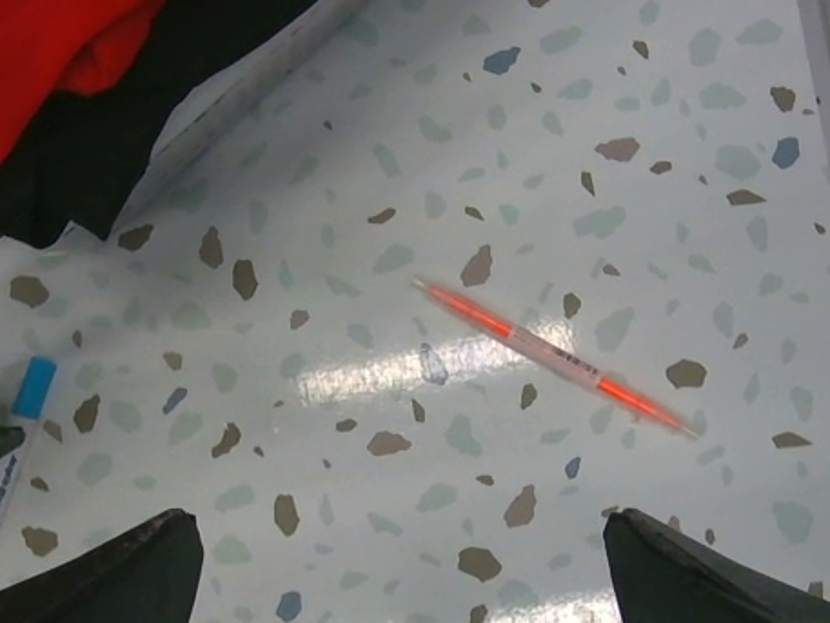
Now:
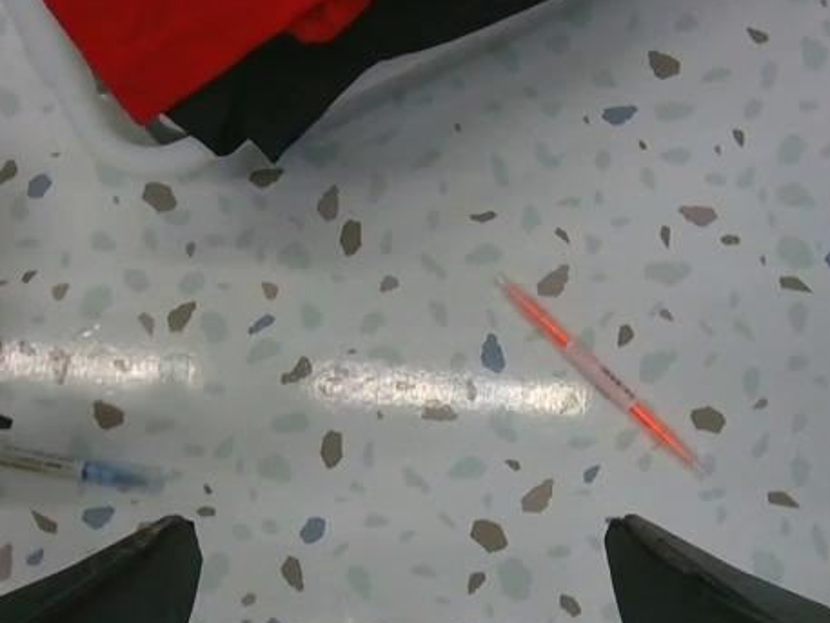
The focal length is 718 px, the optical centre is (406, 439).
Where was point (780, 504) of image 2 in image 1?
[789, 445]
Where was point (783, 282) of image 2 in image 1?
[732, 198]
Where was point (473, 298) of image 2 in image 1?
[394, 310]
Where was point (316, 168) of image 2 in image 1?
[189, 212]
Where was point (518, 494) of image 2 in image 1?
[499, 511]
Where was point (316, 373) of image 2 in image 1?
[247, 436]
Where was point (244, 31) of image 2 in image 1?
[11, 104]
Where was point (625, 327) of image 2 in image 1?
[569, 296]
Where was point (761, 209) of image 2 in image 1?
[687, 123]
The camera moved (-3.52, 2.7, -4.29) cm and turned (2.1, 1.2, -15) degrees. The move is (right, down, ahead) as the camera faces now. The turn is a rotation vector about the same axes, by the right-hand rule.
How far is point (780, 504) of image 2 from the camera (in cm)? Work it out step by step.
In image 1: (789, 445)
Lens distortion: small
Without the rotation = (789, 445) rotated by (-2.1, -1.2, 15) degrees = (753, 567)
Disparity in y = 567 − 504 = 63 px
Pixels from centre = 567 − 439 = 128 px
Depth = (focal length × move down − pixels from centre × move ahead) ÷ disparity = (718 × 2.7 − 128 × (-4.29)) ÷ 63 = (1938.6 − (-549.12)) ÷ 63 = 2487.72 ÷ 63 = 39.5 cm
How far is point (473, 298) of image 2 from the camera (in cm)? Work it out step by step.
In image 1: (394, 310)
Lens distortion: small
Without the rotation = (394, 310) rotated by (-2.1, -1.2, 15) degrees = (409, 336)
Disparity in x = 409 − 473 = -64 px
Pixels from centre = 409 − 406 = 3 px
Depth = (focal length × move right − pixels from centre × move ahead) ÷ disparity = (718 × (-3.52) − 3 × (-4.29)) ÷ (-64) = (-2527.36 − (-12.87)) ÷ (-64) = -2514.49 ÷ (-64) = 39.3 cm
